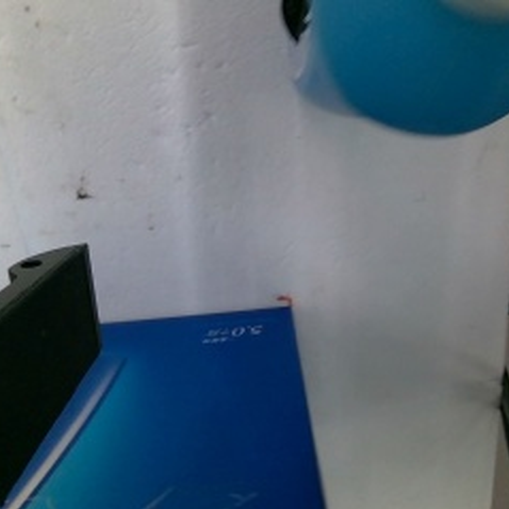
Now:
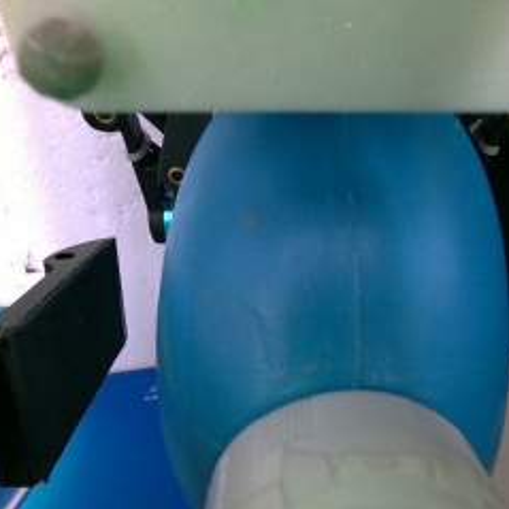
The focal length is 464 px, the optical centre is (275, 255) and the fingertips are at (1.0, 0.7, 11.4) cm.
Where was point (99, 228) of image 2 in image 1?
[162, 152]
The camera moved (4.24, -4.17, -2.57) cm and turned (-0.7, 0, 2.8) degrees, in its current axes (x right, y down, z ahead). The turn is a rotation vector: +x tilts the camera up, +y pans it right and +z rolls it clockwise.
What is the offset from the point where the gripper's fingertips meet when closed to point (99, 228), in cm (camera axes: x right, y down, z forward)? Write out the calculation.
Same point in image 1: (162, 152)
Lens distortion: small
With the camera's turn undone = (162, 152) rotated by (0.7, 0, -2.8) degrees = (157, 152)
Shift in y = 152 - 228 = -76 px
Pixels from centre = 152 - 255 = -103 px
Depth = (focal length * move down - pixels from centre * move ahead) / shift = (464 * (-4.17) - (-103) * (-2.57)) / (-76) = (-1934.88 - 264.71) / (-76) = -2199.59 / (-76) = 28.9 cm
Right of the camera = (x - centre x) * depth / focal length = (99 - 275) * 28.9 / 464 = -11.0 cm
Down from the camera = (y - centre y) * depth / focal length = (228 - 255) * 28.9 / 464 = -1.7 cm
From the fingertips = (right, down, depth) - fingertips = (-11.0, -1.7, 28.9) - (1.0, 0.7, 11.4) = (-12.0, -2.4, 17.5) cm
If I closed now, would that point be between the fingertips? no
